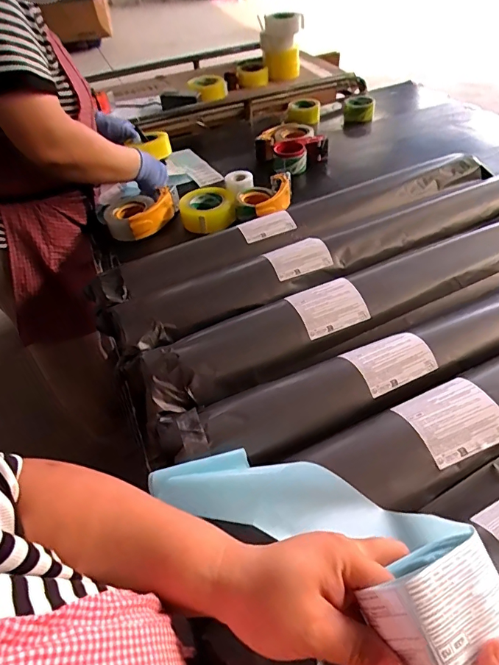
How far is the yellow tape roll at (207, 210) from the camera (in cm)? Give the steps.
Edge pixels: (179, 211), (236, 211)
Physical size ~ 13.1 cm
Size in pixels = 236 - 179 = 57 px
Focal length ~ 440 px
Distance from the camera = focal length * physical size / size in pixels = 440 * 13.1 / 57 = 101.1 cm
